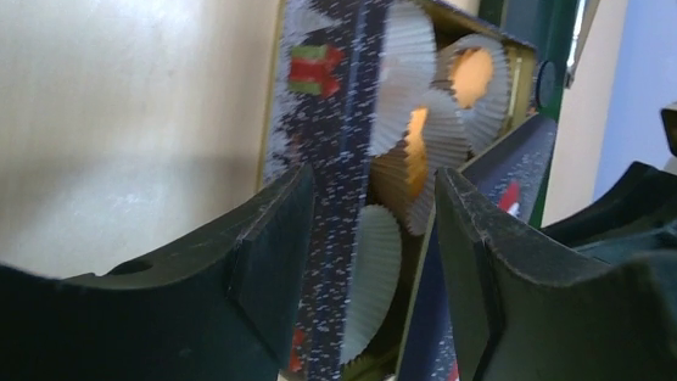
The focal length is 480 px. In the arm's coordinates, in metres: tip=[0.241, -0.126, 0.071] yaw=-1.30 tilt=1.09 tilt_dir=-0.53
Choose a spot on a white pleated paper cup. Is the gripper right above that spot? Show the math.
White pleated paper cup: at (378, 242)
Where the gripper would land: (364, 171)
Gap right in the picture: about 0.039 m
Gap up in the picture: about -0.048 m
Picture right, in the arm's axes = (cos(yaw), sin(yaw)) = (cos(-1.30), sin(-1.30)) = (0.267, -0.964)
Picture up, in the arm's axes = (-sin(yaw), cos(yaw)) = (0.964, 0.267)
Move = gap right * picture right + gap up * picture up = 0.039 * (0.267, -0.964) + (-0.048) * (0.964, 0.267) = (-0.036, -0.050) m
Goal = tip + move = (0.241, -0.126) + (-0.036, -0.050) = (0.205, -0.176) m
Length of the move = sqrt((-0.036)^2 + (-0.050)^2) = 0.062 m
Lined up (within 0.02 m)? 0.062 >= 0.02, so no
